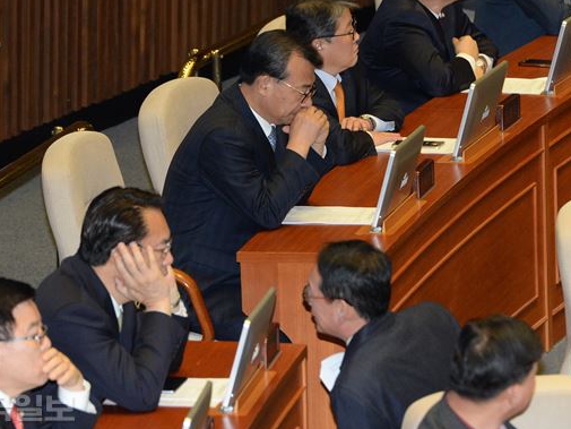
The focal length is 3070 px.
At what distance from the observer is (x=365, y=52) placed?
44.6 feet

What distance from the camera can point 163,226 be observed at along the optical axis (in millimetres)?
8539

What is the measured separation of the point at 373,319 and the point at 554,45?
6.38 m

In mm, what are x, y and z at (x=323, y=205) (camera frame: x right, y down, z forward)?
(135, -32, 10750)

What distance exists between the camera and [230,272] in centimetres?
1050

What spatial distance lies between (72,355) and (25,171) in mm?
2477

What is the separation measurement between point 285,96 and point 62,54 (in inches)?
213

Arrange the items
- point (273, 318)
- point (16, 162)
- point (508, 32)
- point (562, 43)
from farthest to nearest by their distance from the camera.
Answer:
point (508, 32), point (562, 43), point (16, 162), point (273, 318)

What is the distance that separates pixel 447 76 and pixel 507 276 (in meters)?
1.38

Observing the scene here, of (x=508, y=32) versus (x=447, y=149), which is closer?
(x=447, y=149)

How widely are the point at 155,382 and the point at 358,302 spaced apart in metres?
0.69

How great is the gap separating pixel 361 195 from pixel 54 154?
1331 millimetres

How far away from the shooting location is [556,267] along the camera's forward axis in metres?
12.6

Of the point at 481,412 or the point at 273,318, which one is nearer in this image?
the point at 481,412

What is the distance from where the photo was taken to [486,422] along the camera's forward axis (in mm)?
7179

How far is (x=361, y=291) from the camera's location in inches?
331

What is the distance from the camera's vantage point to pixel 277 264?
9789mm

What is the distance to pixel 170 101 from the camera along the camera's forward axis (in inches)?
447

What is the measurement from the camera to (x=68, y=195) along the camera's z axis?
998cm

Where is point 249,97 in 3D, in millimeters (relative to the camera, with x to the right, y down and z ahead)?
(-125, -402, 10602)

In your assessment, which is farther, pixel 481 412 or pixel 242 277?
pixel 242 277

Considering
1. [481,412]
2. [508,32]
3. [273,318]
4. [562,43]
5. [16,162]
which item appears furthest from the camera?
[508,32]

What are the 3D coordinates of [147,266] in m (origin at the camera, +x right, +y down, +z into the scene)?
(-0.38, 0.14, 8.37)
